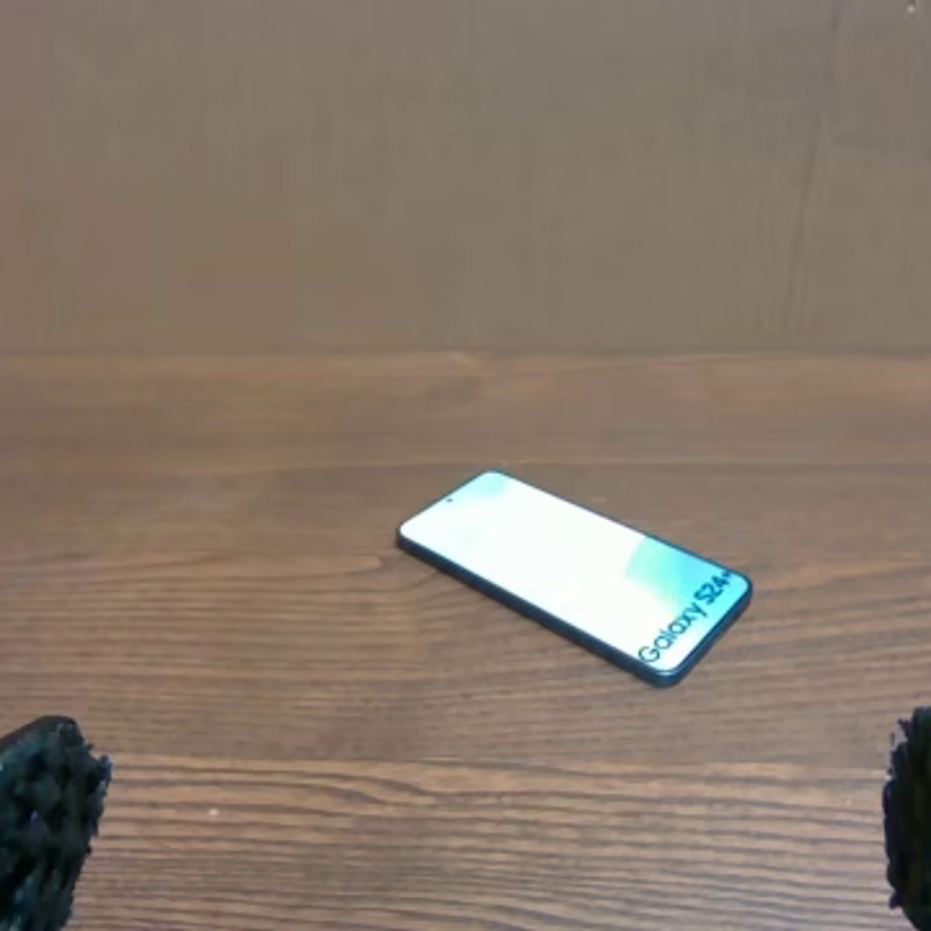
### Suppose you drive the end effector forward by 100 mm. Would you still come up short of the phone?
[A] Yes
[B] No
A

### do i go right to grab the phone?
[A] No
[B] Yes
B

